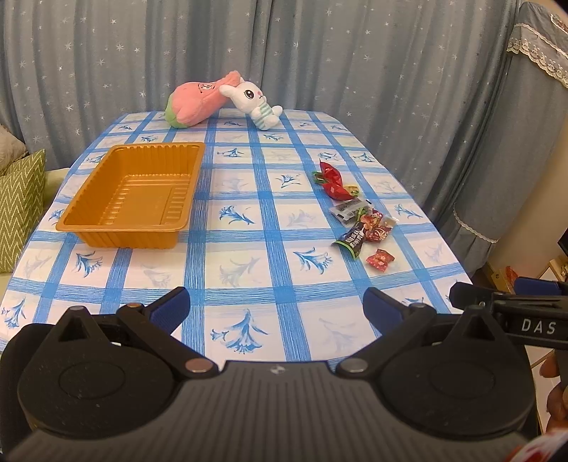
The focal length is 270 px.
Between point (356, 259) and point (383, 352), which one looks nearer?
point (383, 352)

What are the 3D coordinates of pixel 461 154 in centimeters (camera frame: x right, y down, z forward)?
(102.4, -39.1, 117.1)

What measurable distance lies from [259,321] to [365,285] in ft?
0.534

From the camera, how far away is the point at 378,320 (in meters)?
0.111

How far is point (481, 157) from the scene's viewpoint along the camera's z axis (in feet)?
3.383

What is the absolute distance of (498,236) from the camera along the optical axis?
109.4 cm

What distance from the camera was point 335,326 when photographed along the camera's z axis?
30.8 cm

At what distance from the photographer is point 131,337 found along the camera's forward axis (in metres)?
0.075

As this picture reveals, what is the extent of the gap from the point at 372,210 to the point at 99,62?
1036mm

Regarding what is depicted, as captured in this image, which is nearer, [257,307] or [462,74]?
[257,307]

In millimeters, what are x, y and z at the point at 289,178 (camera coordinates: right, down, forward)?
(27, -98, 559)

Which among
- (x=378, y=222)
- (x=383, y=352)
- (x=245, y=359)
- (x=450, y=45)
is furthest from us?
(x=450, y=45)

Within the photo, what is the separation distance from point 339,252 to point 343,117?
827 mm

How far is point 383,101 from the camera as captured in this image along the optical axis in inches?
39.54

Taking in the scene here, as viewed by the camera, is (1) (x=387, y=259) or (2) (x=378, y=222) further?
(2) (x=378, y=222)

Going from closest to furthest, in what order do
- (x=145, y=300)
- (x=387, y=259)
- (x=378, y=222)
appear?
1. (x=145, y=300)
2. (x=387, y=259)
3. (x=378, y=222)

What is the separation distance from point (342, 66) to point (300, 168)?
615 mm

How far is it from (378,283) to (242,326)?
20.5 cm

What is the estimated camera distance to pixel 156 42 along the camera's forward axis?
0.704 metres

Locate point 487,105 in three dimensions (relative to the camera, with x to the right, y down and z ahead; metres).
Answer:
(1.127, -0.638, 0.969)

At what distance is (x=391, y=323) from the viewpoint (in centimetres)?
9.9

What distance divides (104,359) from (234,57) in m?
0.936

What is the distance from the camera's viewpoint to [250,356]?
0.270 m
